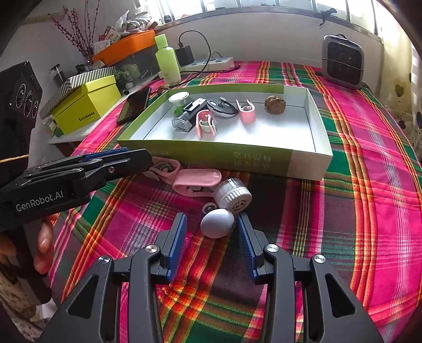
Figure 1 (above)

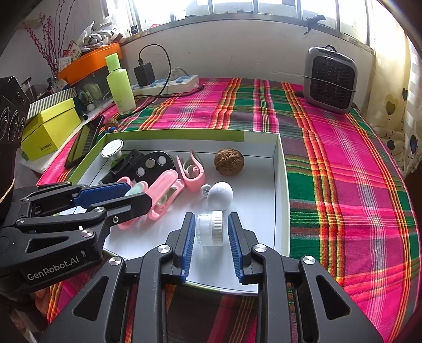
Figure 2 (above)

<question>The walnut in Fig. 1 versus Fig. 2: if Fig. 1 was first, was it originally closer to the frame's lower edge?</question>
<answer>No.</answer>
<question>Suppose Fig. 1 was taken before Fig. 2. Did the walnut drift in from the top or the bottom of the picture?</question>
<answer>The top.</answer>
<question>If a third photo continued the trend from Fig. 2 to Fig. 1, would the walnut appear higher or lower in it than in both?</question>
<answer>Higher.</answer>
